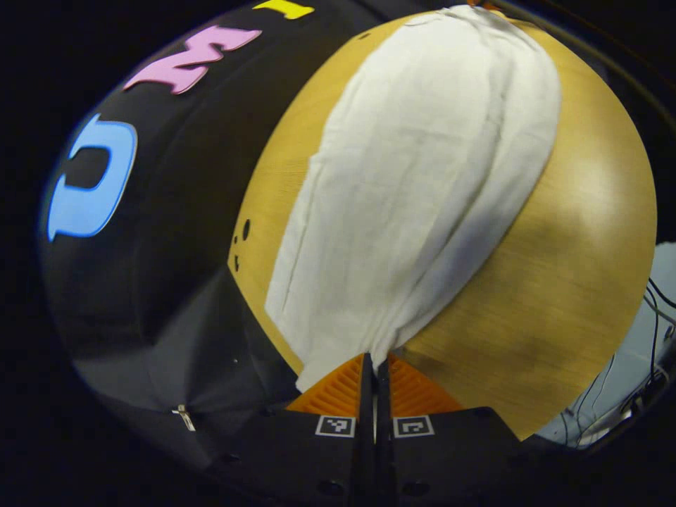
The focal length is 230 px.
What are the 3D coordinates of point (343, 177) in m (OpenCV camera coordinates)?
(0.004, -0.096, 0.241)

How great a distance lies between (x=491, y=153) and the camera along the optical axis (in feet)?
0.371

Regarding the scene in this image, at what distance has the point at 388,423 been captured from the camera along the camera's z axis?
62 mm

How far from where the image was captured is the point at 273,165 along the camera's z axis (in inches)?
19.99

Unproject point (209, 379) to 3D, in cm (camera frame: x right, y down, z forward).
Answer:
(-39.9, 40.5, 48.2)

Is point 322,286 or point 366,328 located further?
point 322,286

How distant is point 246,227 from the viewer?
0.568 meters

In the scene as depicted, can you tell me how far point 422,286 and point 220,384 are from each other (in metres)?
0.675

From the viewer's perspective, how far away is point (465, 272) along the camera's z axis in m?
0.122

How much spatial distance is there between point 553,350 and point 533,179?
0.396 feet

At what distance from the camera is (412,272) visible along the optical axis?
0.148 meters

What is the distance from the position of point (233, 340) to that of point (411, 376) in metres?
0.655

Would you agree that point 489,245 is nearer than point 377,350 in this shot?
Yes

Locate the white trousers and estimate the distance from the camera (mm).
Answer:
[419,190], 160 mm

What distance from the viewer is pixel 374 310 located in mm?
171

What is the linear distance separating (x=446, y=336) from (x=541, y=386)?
0.264 ft

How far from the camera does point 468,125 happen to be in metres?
0.130

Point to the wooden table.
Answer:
(560, 296)

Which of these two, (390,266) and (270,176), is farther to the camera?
(270,176)
